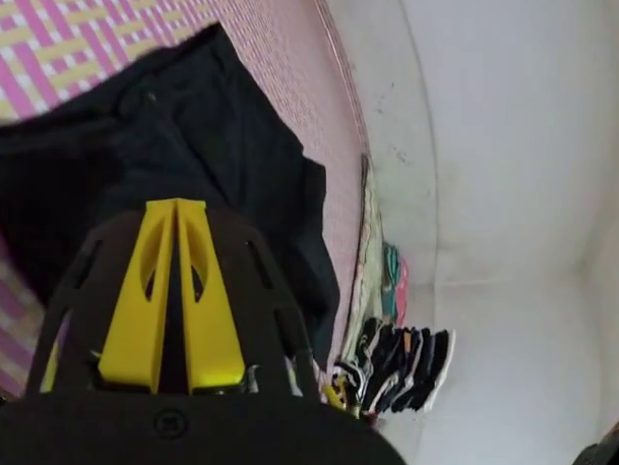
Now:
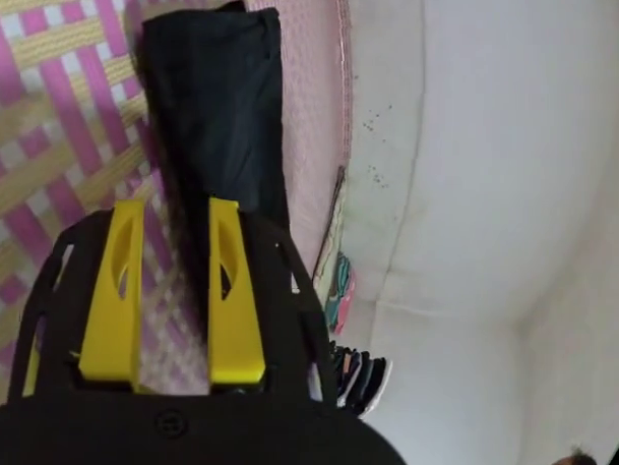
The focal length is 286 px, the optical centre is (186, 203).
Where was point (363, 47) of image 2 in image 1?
[351, 36]
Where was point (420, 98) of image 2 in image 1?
[417, 67]
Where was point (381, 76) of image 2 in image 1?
[376, 58]
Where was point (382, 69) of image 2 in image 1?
[375, 51]
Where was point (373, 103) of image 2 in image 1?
[376, 85]
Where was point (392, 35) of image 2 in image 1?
[374, 16]
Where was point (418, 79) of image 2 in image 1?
[410, 50]
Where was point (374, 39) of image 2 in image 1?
[358, 25]
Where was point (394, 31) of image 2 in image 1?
[374, 11]
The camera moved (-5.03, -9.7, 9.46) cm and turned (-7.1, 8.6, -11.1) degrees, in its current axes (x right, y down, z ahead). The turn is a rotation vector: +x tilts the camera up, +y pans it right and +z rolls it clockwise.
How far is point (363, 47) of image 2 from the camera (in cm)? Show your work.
Match in image 1: (351, 36)
Lens distortion: too large to triangulate
Estimated depth ≈ 144.7 cm
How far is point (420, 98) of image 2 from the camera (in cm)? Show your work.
Match in image 1: (417, 67)
Lens distortion: too large to triangulate
Estimated depth ≈ 139.6 cm
